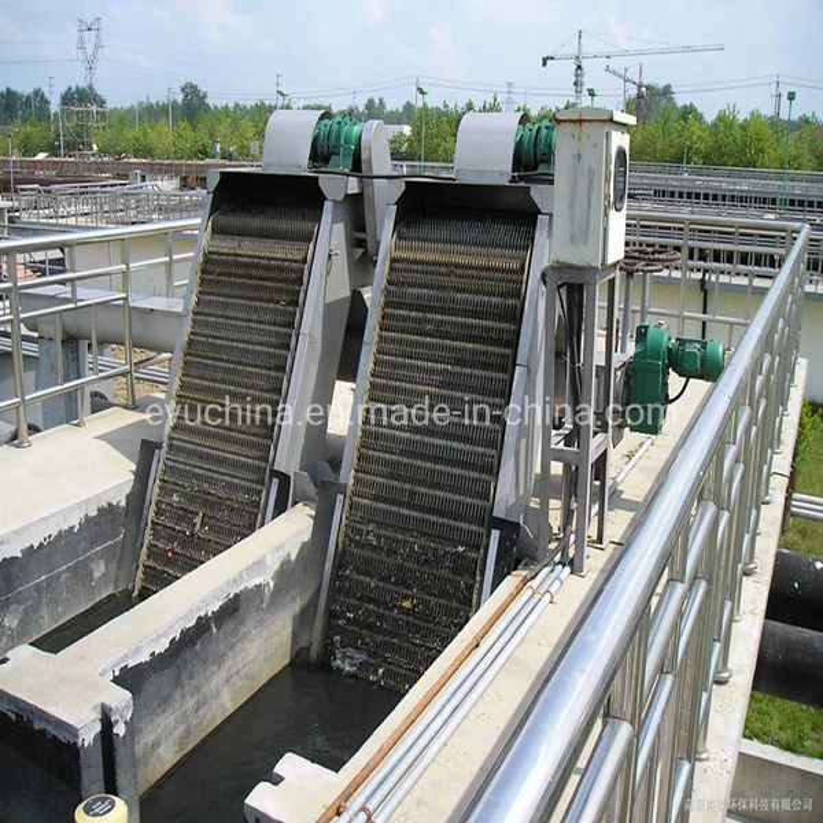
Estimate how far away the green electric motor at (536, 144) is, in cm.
546.5
